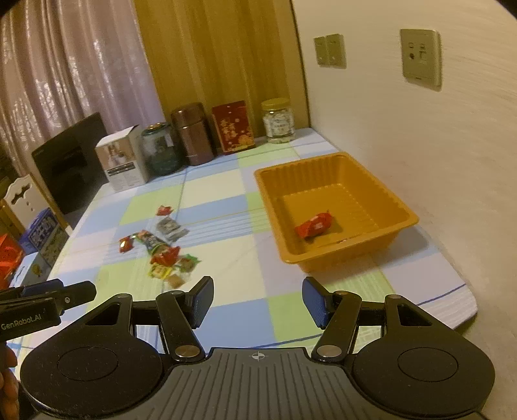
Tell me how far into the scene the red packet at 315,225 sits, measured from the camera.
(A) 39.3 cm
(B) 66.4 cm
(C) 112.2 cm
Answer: (A) 39.3 cm
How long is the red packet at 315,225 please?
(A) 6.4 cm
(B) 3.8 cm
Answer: (A) 6.4 cm
